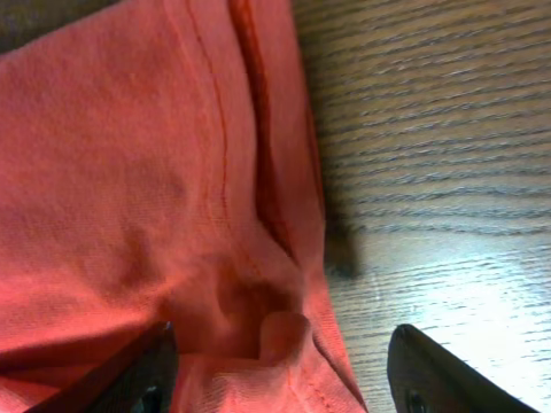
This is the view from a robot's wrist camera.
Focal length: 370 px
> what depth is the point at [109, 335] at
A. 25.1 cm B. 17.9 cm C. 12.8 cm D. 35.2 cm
C
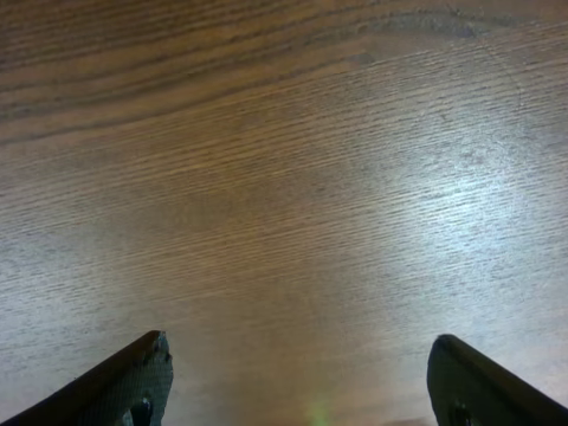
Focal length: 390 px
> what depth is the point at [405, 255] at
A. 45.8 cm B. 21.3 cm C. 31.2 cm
B
